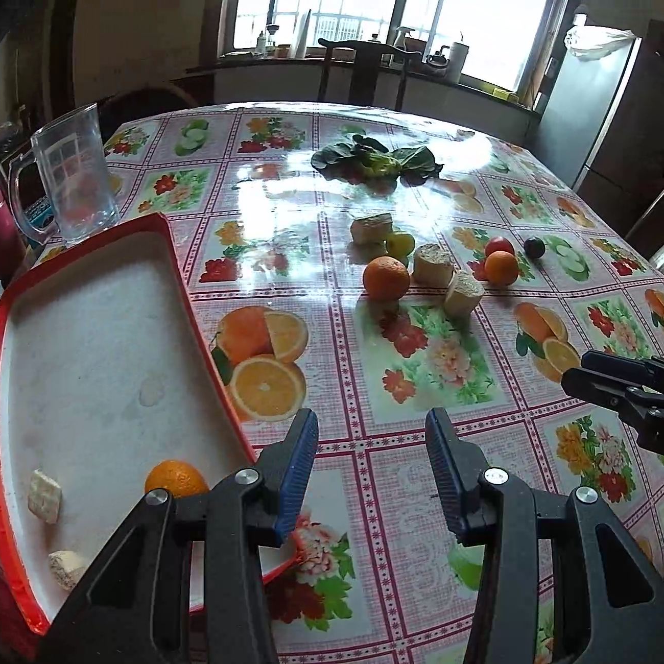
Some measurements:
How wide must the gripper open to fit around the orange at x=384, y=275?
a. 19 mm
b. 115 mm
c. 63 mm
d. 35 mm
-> d. 35 mm
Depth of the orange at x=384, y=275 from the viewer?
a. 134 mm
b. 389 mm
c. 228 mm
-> c. 228 mm
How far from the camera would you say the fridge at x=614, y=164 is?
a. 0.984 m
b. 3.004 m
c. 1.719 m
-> a. 0.984 m
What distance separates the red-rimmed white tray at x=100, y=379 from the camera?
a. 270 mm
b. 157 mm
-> b. 157 mm
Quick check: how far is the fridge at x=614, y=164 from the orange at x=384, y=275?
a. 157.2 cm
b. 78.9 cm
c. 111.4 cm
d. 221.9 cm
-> a. 157.2 cm
